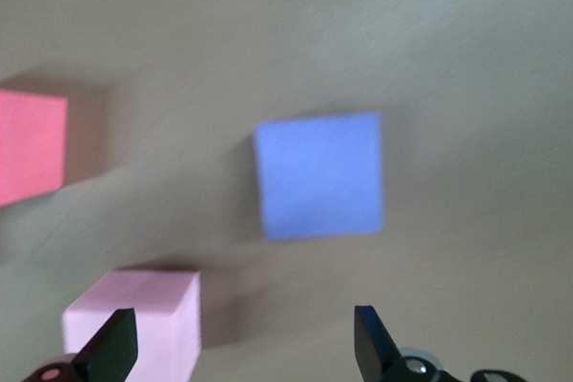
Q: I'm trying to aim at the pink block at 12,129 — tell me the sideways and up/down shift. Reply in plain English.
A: The planar move that aligns the end effector with the pink block at 12,129 is 12.8 centimetres left and 8.2 centimetres up.
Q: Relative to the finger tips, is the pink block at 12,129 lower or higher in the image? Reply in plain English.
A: In the image, the pink block at 12,129 appears higher than the finger tips.
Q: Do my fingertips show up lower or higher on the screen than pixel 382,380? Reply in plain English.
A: The fingertips are higher in the image.
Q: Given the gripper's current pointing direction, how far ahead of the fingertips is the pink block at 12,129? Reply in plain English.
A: For the fingertips to be even with the pink block at 12,129, the arm must advance 4.5 centimetres.
